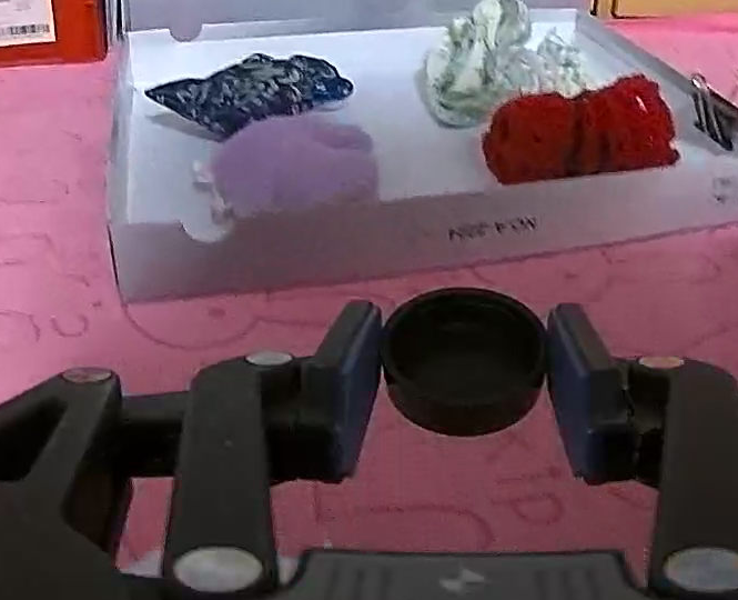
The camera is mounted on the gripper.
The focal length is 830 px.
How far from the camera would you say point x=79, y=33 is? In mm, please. 501 mm
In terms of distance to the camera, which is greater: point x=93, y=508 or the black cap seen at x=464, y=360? the black cap seen at x=464, y=360
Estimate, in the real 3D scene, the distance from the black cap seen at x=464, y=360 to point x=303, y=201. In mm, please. 184 mm
